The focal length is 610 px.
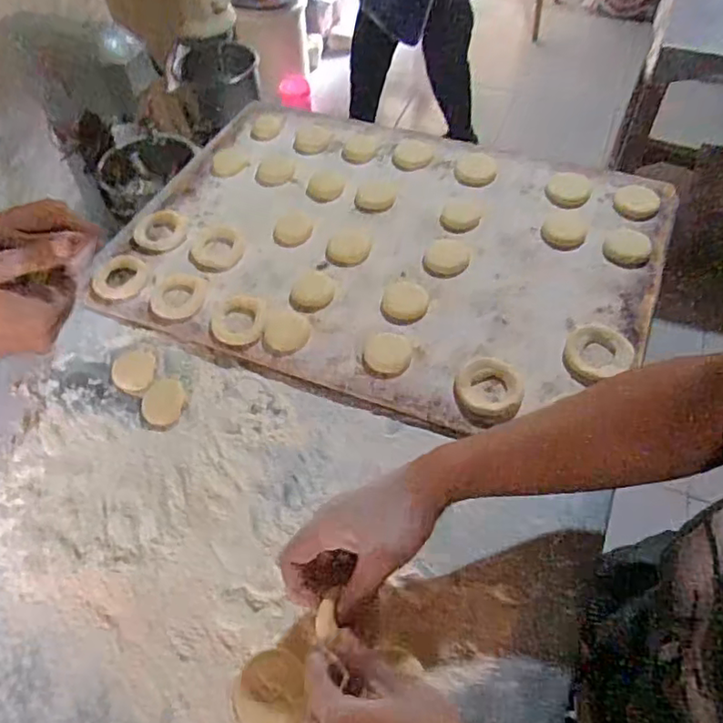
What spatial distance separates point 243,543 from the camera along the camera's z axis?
53.2 cm

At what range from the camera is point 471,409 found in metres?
0.589

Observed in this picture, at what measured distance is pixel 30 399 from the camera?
2.071 feet

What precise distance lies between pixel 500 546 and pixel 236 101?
1.821 metres

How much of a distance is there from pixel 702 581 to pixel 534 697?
151mm

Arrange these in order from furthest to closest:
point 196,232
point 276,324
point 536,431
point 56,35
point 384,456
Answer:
point 56,35 → point 196,232 → point 276,324 → point 384,456 → point 536,431

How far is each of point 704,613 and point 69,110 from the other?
1.818 m

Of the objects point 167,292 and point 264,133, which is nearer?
point 167,292

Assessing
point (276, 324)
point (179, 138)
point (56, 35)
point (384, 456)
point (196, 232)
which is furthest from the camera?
point (179, 138)

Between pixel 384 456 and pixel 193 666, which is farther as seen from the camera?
pixel 384 456

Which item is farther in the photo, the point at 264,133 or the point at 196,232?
the point at 264,133

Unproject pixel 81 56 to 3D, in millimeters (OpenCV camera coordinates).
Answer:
(-705, -766, 1534)

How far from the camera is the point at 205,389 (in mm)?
634

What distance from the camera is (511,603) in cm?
49.4

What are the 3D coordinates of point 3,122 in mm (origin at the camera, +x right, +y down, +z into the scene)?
(-964, -643, 1640)

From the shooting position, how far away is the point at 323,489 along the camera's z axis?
0.566 meters

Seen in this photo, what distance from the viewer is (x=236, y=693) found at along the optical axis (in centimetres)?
46.2

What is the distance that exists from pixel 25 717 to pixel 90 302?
0.416 metres

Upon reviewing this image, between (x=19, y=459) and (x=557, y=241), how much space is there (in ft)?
2.073

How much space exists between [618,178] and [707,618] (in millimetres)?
569

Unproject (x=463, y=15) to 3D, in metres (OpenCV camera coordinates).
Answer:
(0.362, -1.235, 2.173)

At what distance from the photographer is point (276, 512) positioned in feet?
1.810

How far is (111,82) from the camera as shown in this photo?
1612mm
